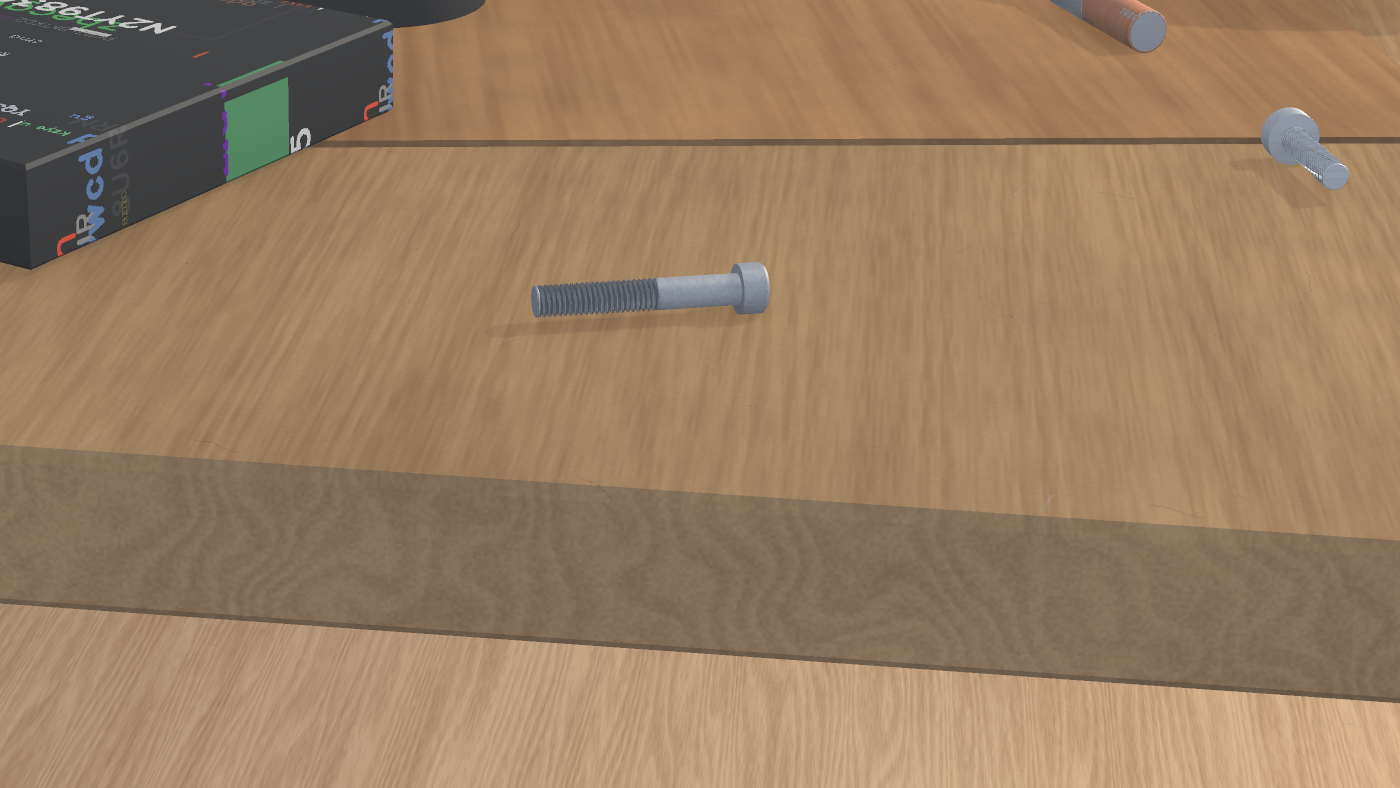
<question>What depth does the camera see the spot at (x=1250, y=735) at?
a. 7278 millimetres
b. 2128 millimetres
c. 3206 millimetres
d. 4830 millimetres</question>
<answer>b. 2128 millimetres</answer>
<question>From where this photo was taken, how far away is the bolt located at (x=658, y=293)?
a. 1140 millimetres
b. 239 millimetres
c. 522 millimetres</question>
<answer>c. 522 millimetres</answer>
<question>At what distance from the camera does the spot at (x=861, y=770) appear?
a. 680 millimetres
b. 1183 millimetres
c. 2058 millimetres
d. 391 millimetres</question>
<answer>c. 2058 millimetres</answer>
